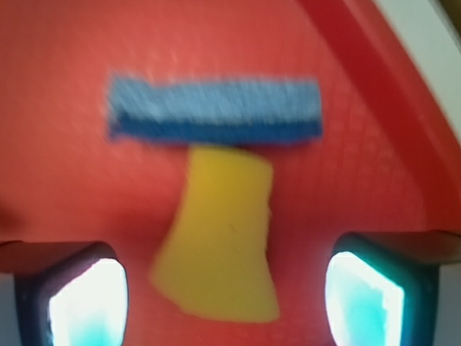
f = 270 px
A gripper closing on the blue sponge @ 214,110 needs an opening of about 1.8 centimeters.
The blue sponge @ 214,110 has a depth from the camera of 7.7 centimeters.
Going straight from the blue sponge @ 214,110 to the green sponge @ 218,237 covers 3.8 centimeters.
The green sponge @ 218,237 lies at roughly 8.1 centimeters from the camera.
